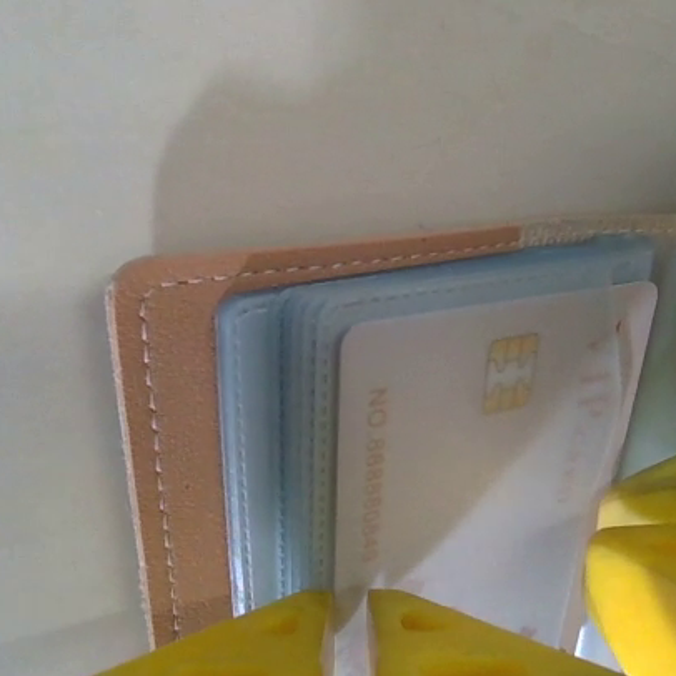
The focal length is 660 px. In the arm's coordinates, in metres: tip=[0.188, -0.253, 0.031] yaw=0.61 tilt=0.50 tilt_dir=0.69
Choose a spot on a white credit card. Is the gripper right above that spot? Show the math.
White credit card: at (472, 430)
Spot straight below the gripper: (341, 611)
Offset right in the image ≈ 0.022 m
Offset up in the image ≈ 0.025 m
Image right, in the arm's axes = (cos(yaw), sin(yaw)) = (cos(0.61), sin(0.61)) = (0.820, 0.573)
Image up, in the arm's axes = (-sin(yaw), cos(yaw)) = (-0.573, 0.820)
Move = offset right × image right + offset up × image up = 0.022 × (0.820, 0.573) + 0.025 × (-0.573, 0.820) = (0.004, 0.033) m
New position = tip + move = (0.188, -0.253) + (0.004, 0.033) = (0.192, -0.220) m
Length of the move = √(0.004² + 0.033²) = 0.033 m
Lined up (within 0.02 m)? 0.033 ≥ 0.02, so no
